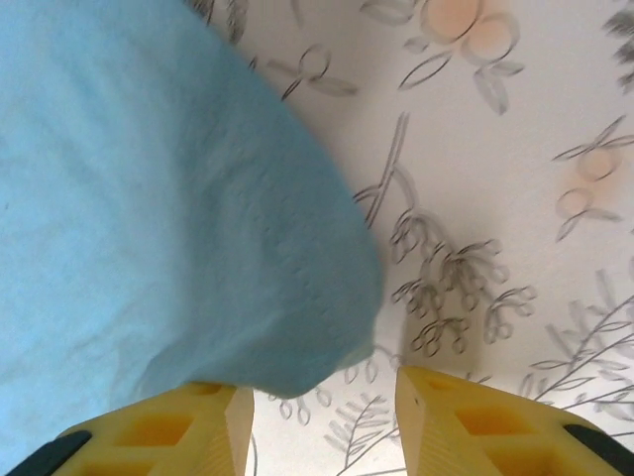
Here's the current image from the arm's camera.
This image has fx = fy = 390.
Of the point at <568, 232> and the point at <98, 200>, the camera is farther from the point at <98, 200>.
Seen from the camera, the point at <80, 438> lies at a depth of 6.1 cm.
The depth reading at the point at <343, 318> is 9.6 cm.
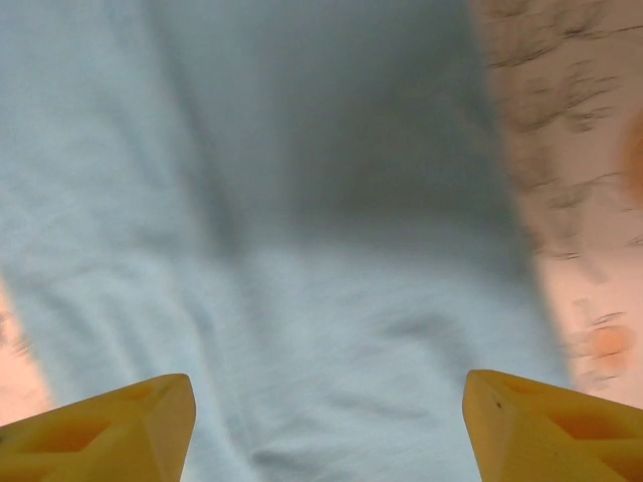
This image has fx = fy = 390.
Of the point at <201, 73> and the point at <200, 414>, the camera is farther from the point at <200, 414>.
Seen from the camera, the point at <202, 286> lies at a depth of 15.6 cm.
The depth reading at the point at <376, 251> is 14.3 cm.
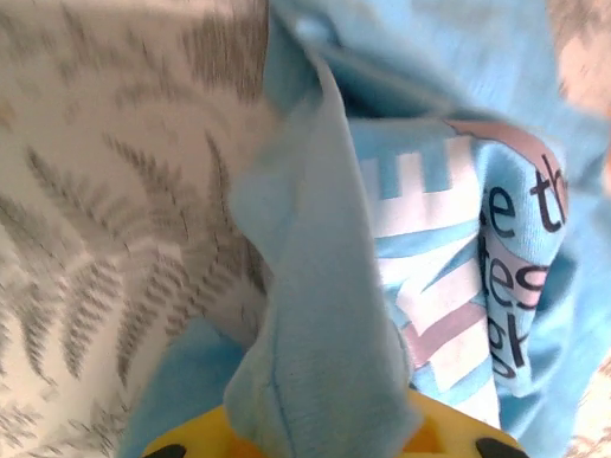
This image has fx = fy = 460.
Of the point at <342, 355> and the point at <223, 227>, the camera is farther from the point at <223, 227>.
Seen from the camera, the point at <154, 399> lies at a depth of 18.7 cm.
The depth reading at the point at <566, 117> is 28.9 cm.
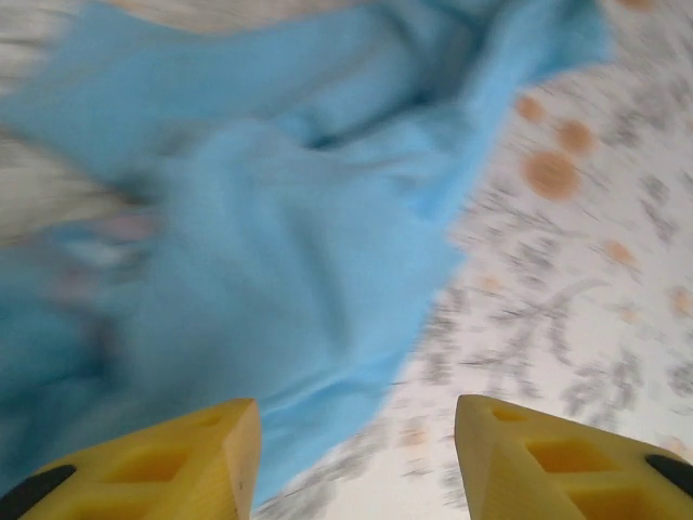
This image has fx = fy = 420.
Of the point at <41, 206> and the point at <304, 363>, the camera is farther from the point at <41, 206>.
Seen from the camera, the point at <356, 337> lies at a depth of 21.0 cm.
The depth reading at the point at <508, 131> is 29.5 cm.
